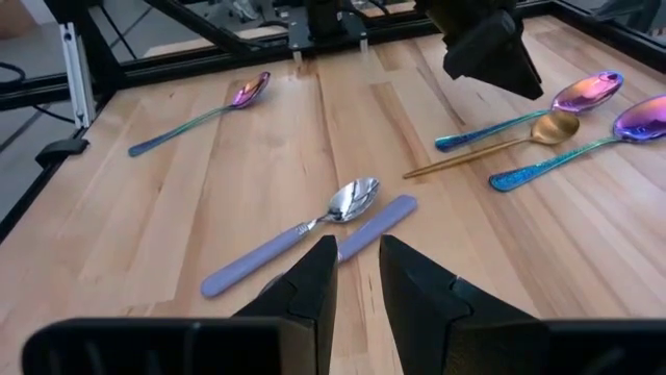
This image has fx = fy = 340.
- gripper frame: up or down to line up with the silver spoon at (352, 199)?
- Down
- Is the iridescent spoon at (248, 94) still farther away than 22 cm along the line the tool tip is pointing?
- Yes
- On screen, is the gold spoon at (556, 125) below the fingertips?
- No
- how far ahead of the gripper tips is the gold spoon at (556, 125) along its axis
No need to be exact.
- 23 cm
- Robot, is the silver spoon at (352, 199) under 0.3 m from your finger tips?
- Yes
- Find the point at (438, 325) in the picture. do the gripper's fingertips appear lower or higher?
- Higher
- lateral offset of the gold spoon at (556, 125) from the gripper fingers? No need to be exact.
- 21 cm to the right
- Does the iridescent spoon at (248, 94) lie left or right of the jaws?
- Left
